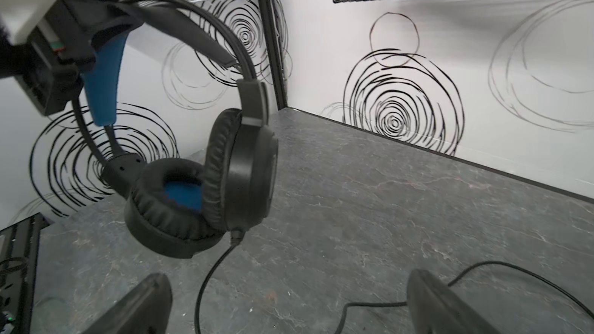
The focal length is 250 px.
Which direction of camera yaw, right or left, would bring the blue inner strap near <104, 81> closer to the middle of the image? left
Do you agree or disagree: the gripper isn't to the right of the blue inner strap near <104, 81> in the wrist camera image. disagree
